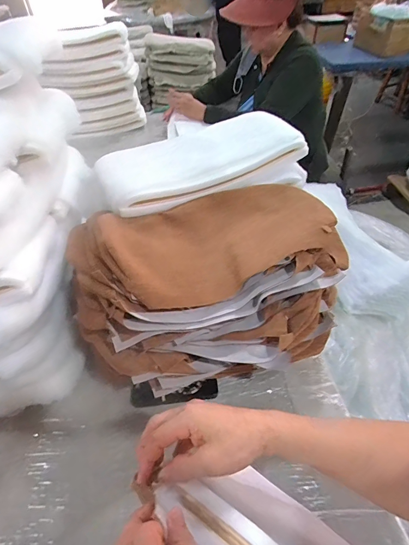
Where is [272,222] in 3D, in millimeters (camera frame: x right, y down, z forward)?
(130, -95, 660)

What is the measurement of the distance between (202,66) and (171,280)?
2.133 m

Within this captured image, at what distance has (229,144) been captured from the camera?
80.7 cm

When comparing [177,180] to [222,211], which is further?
[177,180]

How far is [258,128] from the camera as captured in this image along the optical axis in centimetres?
82.3

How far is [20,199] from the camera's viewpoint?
1.718 feet

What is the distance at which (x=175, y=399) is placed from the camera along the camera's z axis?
0.664m

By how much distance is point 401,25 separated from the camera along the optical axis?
1.771 metres

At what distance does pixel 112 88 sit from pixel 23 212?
3.321 ft

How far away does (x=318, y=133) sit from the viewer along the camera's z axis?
1.616 metres

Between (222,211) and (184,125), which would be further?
(184,125)

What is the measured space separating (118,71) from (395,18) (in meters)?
1.468

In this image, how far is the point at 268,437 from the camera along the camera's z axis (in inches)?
14.67

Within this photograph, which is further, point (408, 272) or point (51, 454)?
point (408, 272)

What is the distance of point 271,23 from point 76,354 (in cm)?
123.1

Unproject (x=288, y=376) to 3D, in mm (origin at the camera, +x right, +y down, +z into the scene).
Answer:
(165, 204, 681)

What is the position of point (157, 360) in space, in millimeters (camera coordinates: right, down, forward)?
(-77, 144, 569)

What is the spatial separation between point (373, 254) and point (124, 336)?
82.1cm

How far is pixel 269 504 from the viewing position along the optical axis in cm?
42.5

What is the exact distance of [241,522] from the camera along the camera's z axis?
0.360 metres

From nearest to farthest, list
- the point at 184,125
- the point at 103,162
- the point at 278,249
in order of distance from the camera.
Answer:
the point at 278,249 → the point at 103,162 → the point at 184,125

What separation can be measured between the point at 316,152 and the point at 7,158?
4.318ft

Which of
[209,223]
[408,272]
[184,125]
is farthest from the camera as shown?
[184,125]
